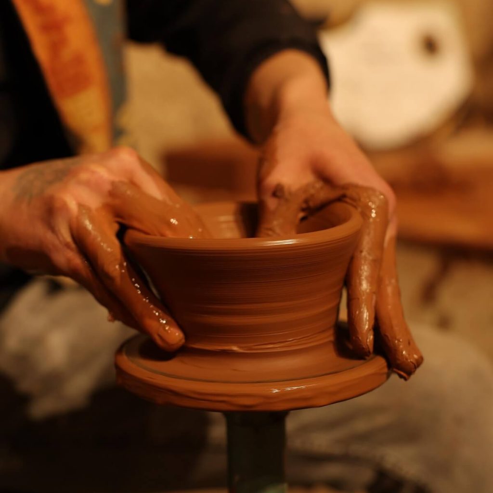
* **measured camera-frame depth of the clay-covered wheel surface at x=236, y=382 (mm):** 628
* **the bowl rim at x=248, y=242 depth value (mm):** 611
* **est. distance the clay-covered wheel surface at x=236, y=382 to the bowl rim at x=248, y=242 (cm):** 9
